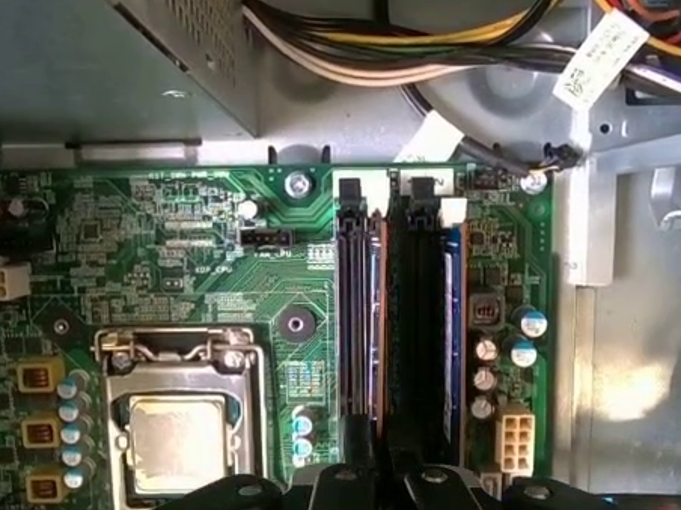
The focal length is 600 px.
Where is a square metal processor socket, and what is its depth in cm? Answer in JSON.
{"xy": [180, 429], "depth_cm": 18.8}
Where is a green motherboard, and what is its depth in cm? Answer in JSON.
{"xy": [82, 345], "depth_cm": 19.0}
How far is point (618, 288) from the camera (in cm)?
20.3
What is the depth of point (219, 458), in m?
0.190
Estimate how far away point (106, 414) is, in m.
0.187
